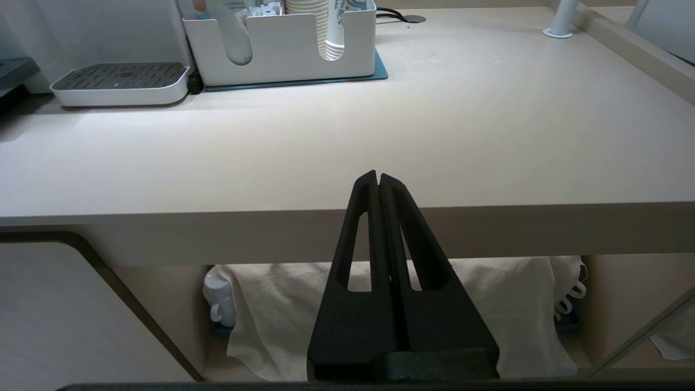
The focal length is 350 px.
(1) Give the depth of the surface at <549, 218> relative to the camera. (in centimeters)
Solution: 37.4 centimeters
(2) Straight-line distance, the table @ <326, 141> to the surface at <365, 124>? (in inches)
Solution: 2.6 inches
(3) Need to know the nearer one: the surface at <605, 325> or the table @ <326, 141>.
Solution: the table @ <326, 141>
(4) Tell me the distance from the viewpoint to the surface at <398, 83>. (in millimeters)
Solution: 563 millimeters
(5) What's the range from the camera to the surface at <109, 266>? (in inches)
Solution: 17.3 inches
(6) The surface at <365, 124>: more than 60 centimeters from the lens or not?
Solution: no
